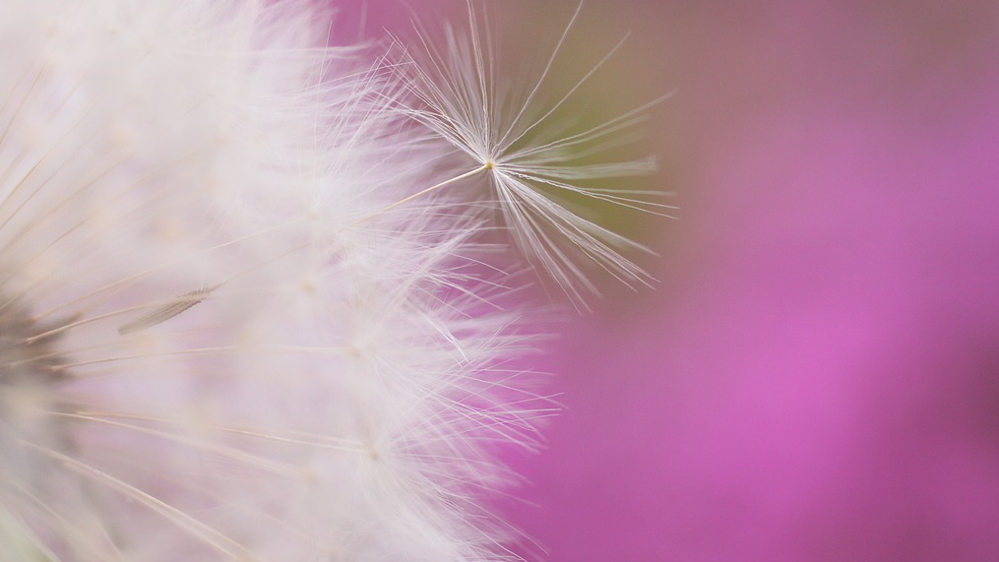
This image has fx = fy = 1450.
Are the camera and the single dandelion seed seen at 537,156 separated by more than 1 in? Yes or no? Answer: Yes.
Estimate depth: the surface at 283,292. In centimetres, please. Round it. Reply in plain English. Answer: The estimated depth of the surface at 283,292 from the camera is 4 cm.
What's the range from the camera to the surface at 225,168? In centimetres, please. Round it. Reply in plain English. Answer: The depth of the surface at 225,168 is 4 cm.
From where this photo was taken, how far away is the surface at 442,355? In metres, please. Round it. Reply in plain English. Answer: The surface at 442,355 is at a depth of 0.04 m.
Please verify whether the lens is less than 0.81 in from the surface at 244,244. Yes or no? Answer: No.
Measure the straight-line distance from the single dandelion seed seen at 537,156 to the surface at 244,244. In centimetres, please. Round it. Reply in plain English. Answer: The distance from the single dandelion seed seen at 537,156 to the surface at 244,244 is 1 cm.
